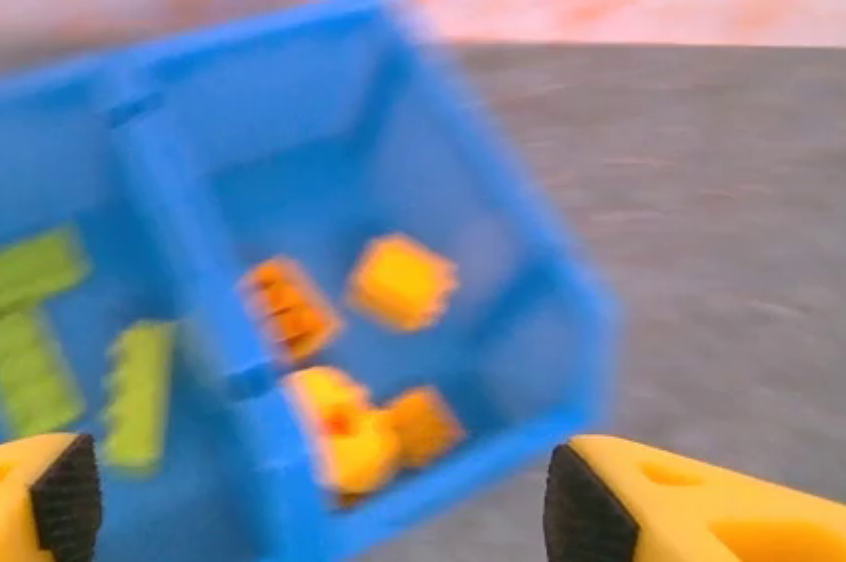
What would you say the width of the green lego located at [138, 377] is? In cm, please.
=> approx. 2.8 cm
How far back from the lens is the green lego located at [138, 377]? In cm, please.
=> approx. 36.1 cm
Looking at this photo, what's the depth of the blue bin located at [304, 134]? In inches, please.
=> approx. 18.8 in
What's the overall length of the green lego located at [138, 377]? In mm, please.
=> approx. 68 mm
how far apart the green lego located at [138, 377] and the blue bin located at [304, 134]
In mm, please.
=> approx. 183 mm
